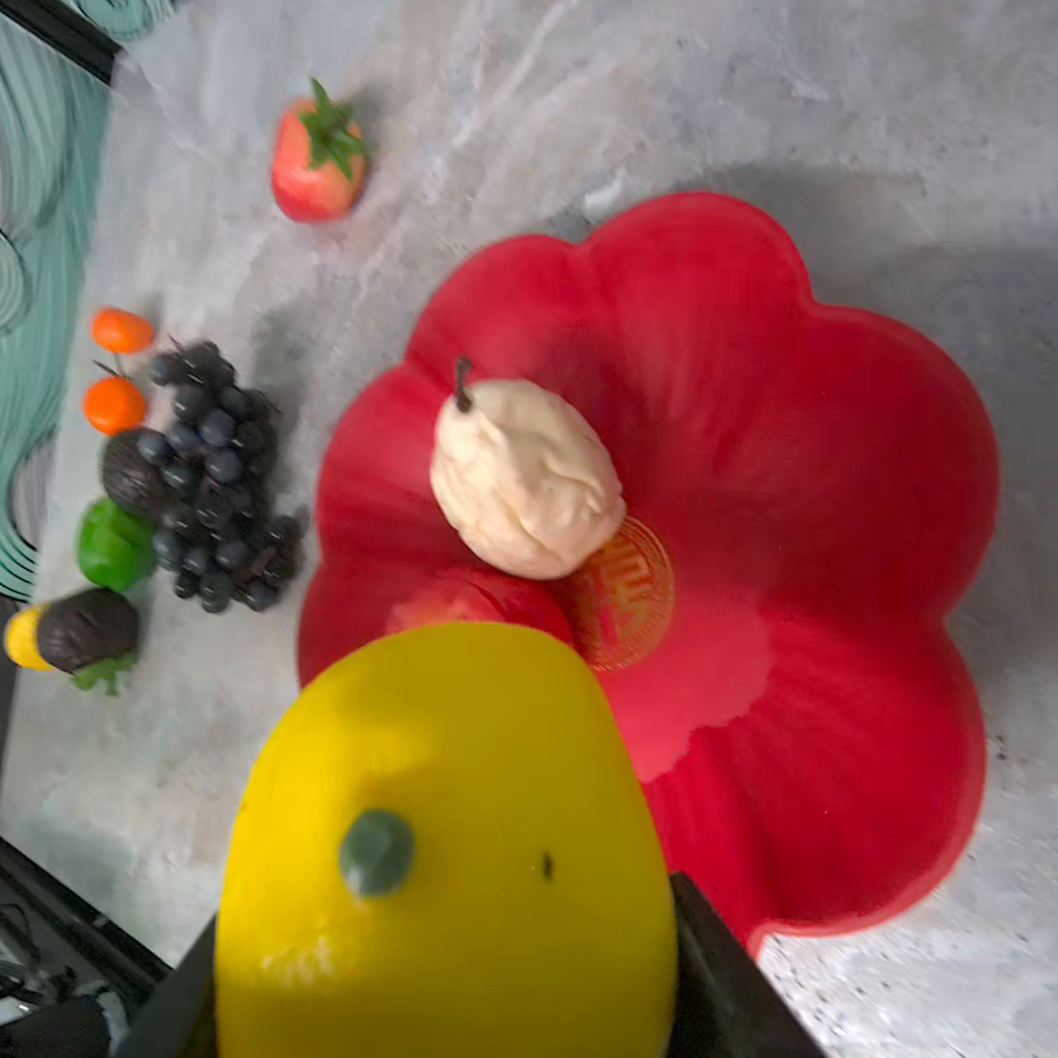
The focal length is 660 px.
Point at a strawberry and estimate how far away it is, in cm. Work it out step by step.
Pixel: (318, 173)
Edge pixels: (274, 147), (369, 159)
Size in the image = √((369 − 274)² + (159 − 147)²) = 96 px
Physical size ≈ 5.5 cm
Depth = focal length × physical size ÷ size in the image = 660 × 5.5 ÷ 96 = 37.8 cm
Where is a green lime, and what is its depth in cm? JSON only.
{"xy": [112, 546], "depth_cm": 45.2}
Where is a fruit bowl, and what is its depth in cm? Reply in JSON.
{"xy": [818, 447], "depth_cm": 21.1}
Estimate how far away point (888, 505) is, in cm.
18.9
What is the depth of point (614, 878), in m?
0.068
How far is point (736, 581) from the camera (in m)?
0.237
